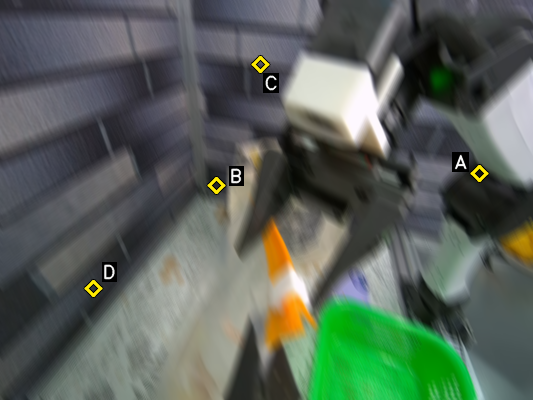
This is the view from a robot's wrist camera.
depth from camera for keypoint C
Depth: 25.8 inches.
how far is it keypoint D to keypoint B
20.9 inches
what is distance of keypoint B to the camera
That's 37.4 inches.
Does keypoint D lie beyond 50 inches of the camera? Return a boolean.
false
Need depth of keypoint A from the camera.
It's about 13.9 inches away.
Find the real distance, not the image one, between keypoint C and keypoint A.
That's roughly 22.0 inches.
